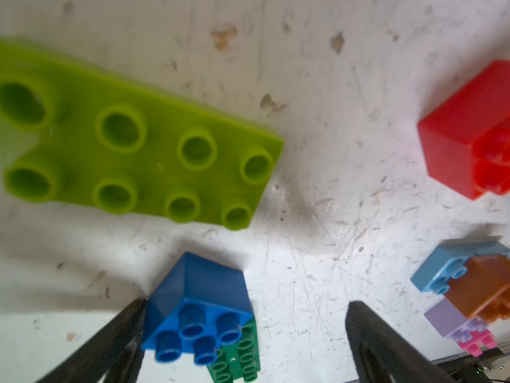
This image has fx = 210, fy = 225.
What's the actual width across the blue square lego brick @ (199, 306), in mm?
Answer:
41 mm
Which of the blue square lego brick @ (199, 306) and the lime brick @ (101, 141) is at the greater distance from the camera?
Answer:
the blue square lego brick
